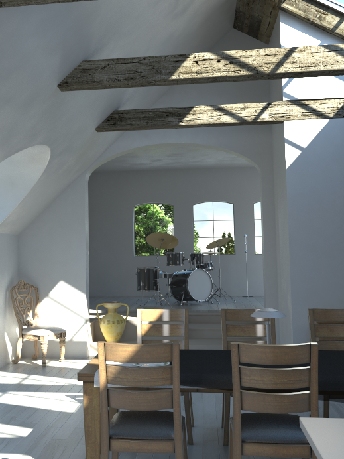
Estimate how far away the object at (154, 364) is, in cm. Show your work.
Edges: (133, 366), (171, 363)
Actual size ~ 25.4 cm
Size in pixels = sqrt((171 - 133)**2 + (366 - 363)**2) = 38 px
Focal length ~ 590 px
Distance = focal length * actual size / size in pixels = 590 * 25.4 / 38 = 394.4 cm
